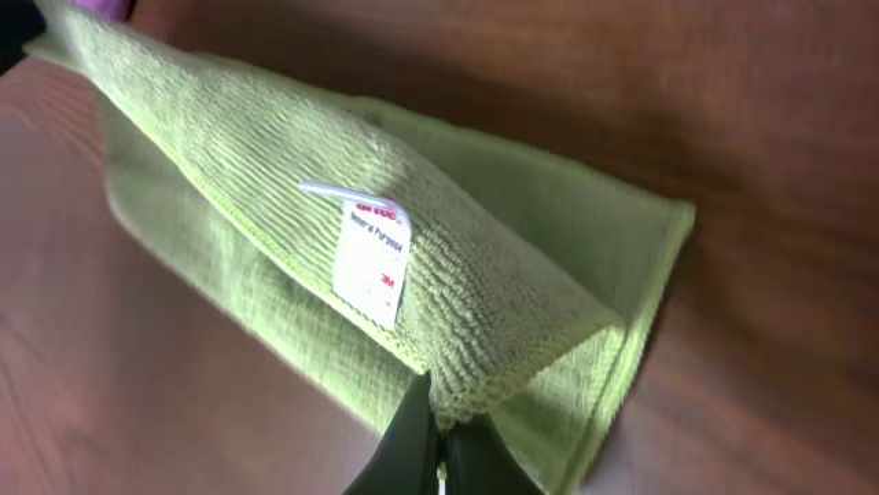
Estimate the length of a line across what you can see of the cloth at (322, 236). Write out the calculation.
Real size ≈ 12.9 cm
Opposite edges: (280, 355), (372, 99)
Apparent size = √((372 - 280)² + (355 - 99)²) = 272 px
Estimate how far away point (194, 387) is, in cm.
26.0
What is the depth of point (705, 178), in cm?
13.0
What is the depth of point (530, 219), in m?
0.155
